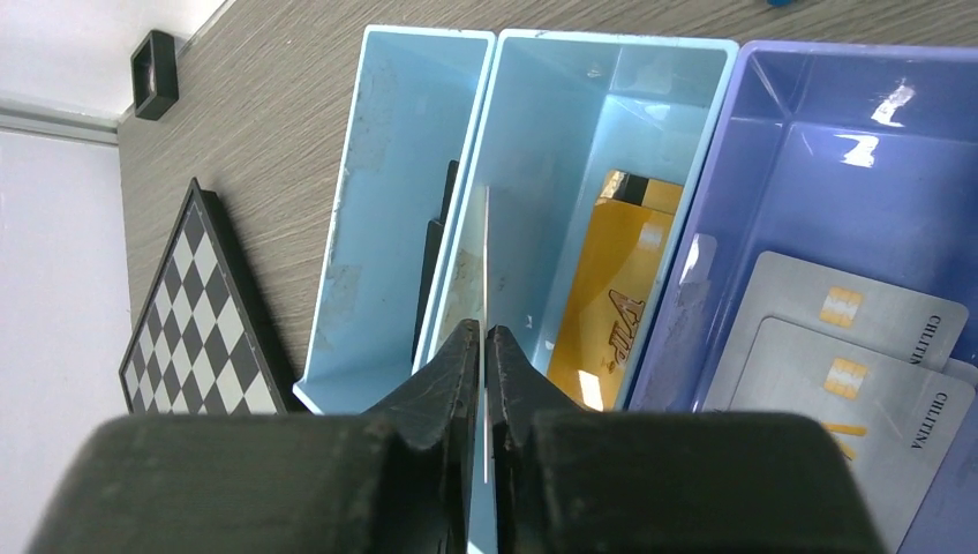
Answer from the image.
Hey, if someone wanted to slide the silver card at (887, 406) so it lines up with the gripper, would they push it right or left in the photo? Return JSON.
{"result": "left"}
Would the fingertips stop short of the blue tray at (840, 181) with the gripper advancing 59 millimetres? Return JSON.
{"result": false}
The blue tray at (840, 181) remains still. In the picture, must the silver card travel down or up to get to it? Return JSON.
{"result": "up"}
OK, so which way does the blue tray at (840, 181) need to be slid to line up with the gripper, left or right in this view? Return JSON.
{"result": "left"}
